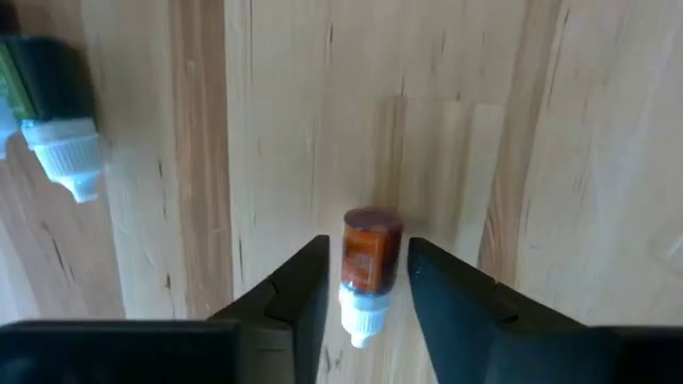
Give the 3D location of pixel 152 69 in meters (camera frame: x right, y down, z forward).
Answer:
(-0.060, -0.039, 0.108)

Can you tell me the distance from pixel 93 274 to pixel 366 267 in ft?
0.347

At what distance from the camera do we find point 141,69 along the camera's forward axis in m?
0.108

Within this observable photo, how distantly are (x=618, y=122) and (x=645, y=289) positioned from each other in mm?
62

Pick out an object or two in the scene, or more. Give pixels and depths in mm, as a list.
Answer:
- white cap (70, 153): 102 mm
- small food coloring bottle (370, 262): 104 mm

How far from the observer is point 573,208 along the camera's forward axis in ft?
0.374

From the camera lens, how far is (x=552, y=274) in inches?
4.77

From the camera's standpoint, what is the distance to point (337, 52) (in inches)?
4.08

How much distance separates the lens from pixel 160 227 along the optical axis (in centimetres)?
12.3

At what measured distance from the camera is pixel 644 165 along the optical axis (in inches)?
4.28

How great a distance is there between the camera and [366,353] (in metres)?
0.135

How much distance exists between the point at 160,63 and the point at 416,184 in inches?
3.53

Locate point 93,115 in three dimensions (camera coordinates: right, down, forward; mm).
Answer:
(-82, -26, 112)

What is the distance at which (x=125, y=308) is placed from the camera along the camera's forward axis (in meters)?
0.134

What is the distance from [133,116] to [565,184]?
0.142m
